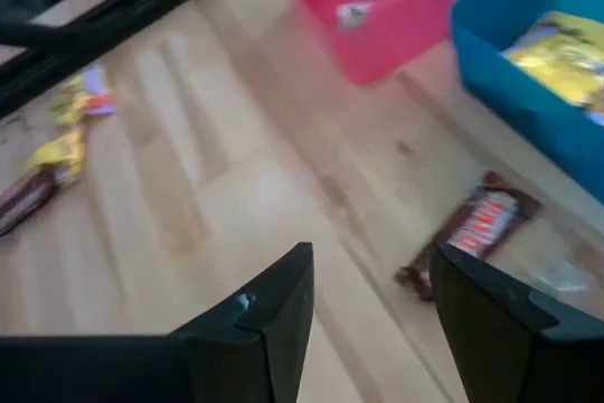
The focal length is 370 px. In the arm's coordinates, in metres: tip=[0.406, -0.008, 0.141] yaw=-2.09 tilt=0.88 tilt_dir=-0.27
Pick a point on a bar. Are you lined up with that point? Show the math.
Bar: pixel (472, 228)
Where the gripper would land if lowered vertically: (430, 331)
Gap right in the image ~ 0.034 m
Gap up in the image ~ 0.056 m
Image right, in the arm's axes = (cos(yaw), sin(yaw)) = (cos(-2.09), sin(-2.09)) = (-0.496, -0.868)
Image up, in the arm's axes = (-sin(yaw), cos(yaw)) = (0.868, -0.496)
Move = gap right * image right + gap up * image up = 0.034 * (-0.496, -0.868) + 0.056 * (0.868, -0.496) = (0.032, -0.057) m
Target = tip + move = (0.406, -0.008) + (0.032, -0.057) = (0.438, -0.065) m
Length of the move = sqrt(0.032**2 + (-0.057)**2) = 0.065 m
Lined up (within 0.02 m)? 0.065 >= 0.02, so no
